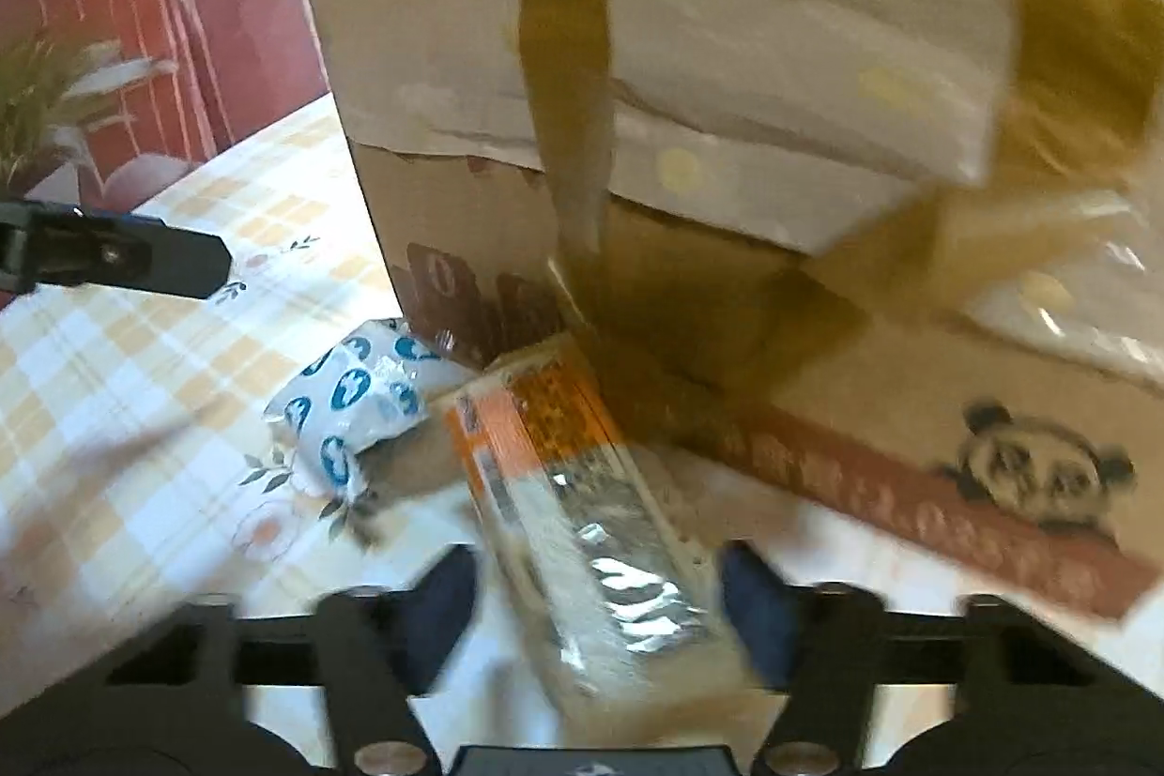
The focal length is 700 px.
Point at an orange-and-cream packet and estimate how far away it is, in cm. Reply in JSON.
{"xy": [636, 654], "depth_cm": 11.5}
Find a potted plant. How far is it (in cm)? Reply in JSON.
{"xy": [52, 86], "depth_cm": 37.6}
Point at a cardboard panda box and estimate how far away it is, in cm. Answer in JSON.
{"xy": [912, 129], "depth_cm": 11.8}
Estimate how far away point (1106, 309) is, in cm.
11.2
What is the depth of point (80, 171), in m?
0.428
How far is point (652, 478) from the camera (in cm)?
14.4
